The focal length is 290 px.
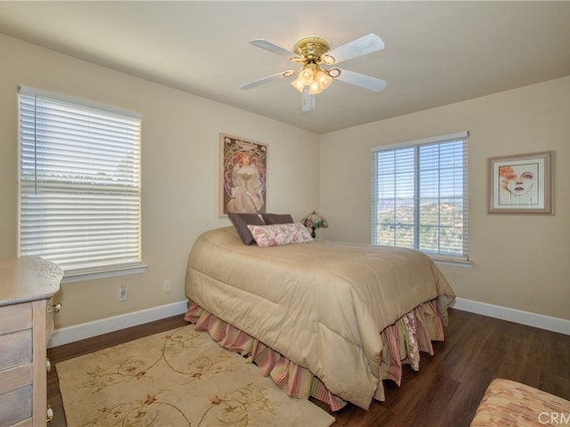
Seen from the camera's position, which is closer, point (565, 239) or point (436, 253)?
point (565, 239)

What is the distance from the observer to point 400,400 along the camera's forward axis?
189cm

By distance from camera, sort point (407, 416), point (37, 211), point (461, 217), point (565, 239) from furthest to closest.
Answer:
point (461, 217), point (565, 239), point (37, 211), point (407, 416)

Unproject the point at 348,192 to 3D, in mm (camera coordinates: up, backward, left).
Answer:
(332, -4544, -984)

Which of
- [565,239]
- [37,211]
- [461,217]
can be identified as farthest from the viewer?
[461,217]

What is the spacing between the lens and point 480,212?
11.1 ft

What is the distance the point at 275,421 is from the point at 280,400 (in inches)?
6.8

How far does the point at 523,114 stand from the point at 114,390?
4.40 m

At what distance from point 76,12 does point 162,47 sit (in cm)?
57

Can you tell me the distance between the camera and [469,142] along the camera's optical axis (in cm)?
343

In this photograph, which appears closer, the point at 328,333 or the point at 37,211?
the point at 328,333

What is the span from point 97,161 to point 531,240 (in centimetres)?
435

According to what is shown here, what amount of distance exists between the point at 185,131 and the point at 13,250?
185cm

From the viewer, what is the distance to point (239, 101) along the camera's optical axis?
3.48 meters

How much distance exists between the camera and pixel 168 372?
2.13 metres

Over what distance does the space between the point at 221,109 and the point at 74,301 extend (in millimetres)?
2518

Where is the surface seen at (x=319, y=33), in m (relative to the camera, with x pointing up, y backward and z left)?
(1.32, -2.15, -0.25)

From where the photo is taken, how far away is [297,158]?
456 cm

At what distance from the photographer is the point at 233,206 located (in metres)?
3.69

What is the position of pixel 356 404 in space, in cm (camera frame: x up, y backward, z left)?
(-113, -174, -42)

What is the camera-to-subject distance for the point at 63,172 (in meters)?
2.46

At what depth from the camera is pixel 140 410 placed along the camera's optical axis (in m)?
1.76

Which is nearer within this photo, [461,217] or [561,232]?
[561,232]
